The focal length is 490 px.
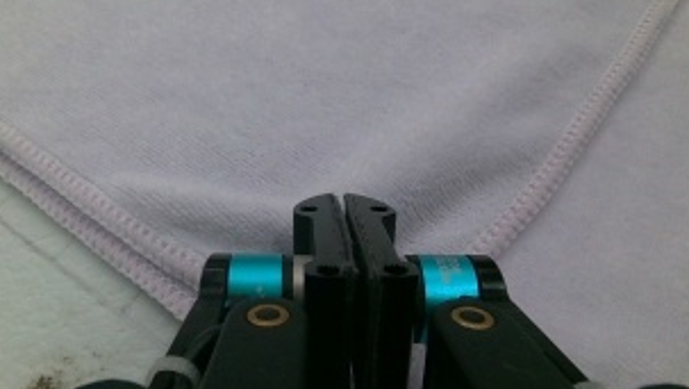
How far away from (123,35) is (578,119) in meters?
0.136

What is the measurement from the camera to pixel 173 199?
121 millimetres

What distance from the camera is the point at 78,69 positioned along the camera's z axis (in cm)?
14.3

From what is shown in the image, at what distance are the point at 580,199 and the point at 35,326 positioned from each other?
13.5 cm

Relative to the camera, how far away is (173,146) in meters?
0.130

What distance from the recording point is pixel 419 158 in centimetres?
11.9

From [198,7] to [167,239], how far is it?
88 mm

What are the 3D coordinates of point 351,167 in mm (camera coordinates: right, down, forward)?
(1, -6, 118)

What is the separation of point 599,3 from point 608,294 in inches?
4.21

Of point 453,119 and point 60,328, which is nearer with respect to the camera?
point 60,328

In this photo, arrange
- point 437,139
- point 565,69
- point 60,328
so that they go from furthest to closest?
1. point 565,69
2. point 437,139
3. point 60,328

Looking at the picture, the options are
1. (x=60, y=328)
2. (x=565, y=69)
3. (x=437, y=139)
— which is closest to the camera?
(x=60, y=328)

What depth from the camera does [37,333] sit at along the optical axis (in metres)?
0.100

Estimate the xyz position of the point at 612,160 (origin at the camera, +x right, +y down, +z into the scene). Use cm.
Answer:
(7.1, -0.9, 14.1)

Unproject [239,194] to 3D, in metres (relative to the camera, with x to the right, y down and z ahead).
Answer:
(-0.024, 0.000, 0.109)

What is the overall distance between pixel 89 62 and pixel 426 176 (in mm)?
108

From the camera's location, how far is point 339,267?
7.7cm

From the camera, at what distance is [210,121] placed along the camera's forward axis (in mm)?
137

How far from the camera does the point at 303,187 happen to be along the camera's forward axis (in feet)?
0.371

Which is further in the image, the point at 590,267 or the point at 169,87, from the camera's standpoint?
the point at 169,87

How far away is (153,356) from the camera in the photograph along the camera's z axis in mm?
100

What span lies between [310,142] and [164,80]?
0.173 feet

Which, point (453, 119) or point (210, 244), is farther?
point (453, 119)
